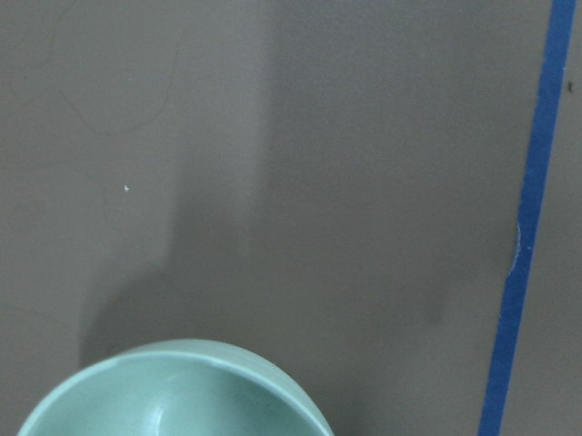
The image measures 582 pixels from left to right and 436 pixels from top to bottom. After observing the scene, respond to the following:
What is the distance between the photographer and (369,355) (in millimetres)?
203

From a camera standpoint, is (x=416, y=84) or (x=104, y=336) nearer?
(x=416, y=84)

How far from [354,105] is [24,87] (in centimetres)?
15.9

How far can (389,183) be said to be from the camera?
7.66 inches

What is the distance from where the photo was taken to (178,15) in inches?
7.63

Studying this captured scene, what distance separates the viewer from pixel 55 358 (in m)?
0.21

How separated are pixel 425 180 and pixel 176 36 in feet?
0.44

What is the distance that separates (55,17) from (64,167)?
71mm

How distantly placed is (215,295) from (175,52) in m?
0.12

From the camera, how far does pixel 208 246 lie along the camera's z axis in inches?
8.01

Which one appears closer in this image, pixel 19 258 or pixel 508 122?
pixel 508 122

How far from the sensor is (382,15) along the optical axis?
7.38 inches

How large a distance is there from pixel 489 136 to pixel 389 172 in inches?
1.85

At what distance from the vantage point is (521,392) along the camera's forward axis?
19.9 centimetres

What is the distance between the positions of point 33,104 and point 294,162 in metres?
0.13

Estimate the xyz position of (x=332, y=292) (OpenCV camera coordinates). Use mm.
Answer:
(20, 36, 201)

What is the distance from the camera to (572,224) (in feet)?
0.62

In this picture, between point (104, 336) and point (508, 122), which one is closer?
point (508, 122)

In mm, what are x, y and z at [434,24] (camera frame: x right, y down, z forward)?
(64, -86, 186)

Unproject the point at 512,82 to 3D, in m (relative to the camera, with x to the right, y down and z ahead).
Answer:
(0.098, -0.060, 0.186)

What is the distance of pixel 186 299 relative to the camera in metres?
0.21
